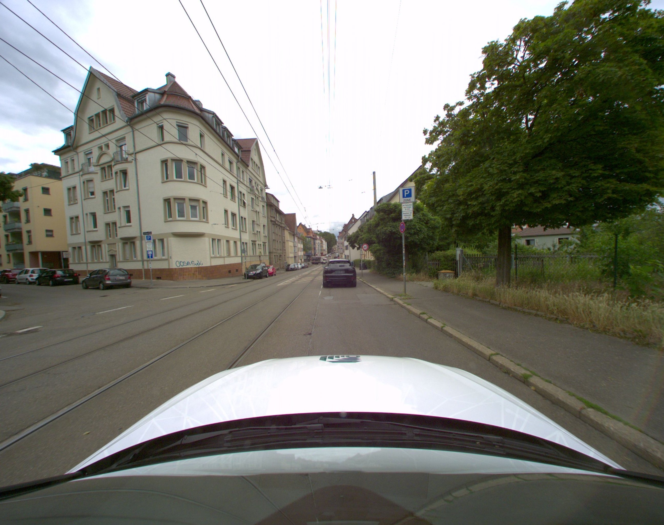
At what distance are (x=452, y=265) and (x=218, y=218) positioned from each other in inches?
878

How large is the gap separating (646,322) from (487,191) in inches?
128

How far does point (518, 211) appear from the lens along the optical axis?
5495 mm

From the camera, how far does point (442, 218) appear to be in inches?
281

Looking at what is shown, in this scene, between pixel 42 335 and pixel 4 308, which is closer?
pixel 42 335

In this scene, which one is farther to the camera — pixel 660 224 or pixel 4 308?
pixel 660 224

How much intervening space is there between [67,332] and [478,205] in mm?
11031

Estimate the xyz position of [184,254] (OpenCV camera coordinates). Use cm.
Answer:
(-1335, -53, 2183)

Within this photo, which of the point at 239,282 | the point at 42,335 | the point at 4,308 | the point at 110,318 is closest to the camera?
the point at 42,335

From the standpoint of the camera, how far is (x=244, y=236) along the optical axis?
1309 inches

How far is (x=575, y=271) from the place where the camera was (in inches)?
369

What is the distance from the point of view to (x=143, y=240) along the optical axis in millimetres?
19191

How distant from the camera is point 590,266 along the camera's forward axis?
935 centimetres

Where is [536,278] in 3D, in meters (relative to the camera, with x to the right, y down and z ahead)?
(5.96, 0.50, 7.39)

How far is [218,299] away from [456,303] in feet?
32.5

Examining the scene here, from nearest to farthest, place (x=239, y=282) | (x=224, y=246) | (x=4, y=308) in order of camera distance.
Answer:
(x=4, y=308) → (x=239, y=282) → (x=224, y=246)

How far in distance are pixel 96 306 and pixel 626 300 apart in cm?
1739

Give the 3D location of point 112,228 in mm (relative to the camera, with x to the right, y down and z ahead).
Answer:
(-22604, -3281, 25011)

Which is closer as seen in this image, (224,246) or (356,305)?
(356,305)

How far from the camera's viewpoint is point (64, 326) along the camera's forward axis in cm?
743

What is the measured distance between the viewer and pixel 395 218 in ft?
52.5

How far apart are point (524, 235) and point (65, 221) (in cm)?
7684

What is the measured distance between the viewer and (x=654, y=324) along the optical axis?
3.71m
